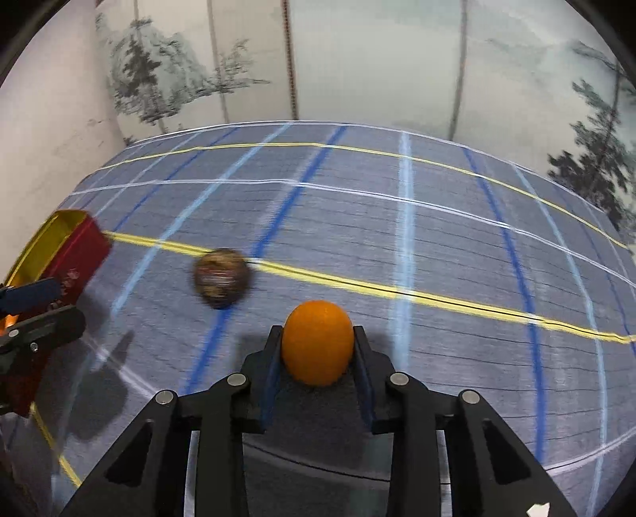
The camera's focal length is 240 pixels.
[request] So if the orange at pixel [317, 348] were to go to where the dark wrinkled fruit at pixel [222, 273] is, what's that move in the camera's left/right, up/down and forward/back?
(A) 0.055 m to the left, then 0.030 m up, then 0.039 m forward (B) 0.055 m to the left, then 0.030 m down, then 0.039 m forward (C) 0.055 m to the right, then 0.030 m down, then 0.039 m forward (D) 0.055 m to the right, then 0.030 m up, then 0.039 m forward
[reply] A
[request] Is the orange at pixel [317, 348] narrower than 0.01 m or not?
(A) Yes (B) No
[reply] B
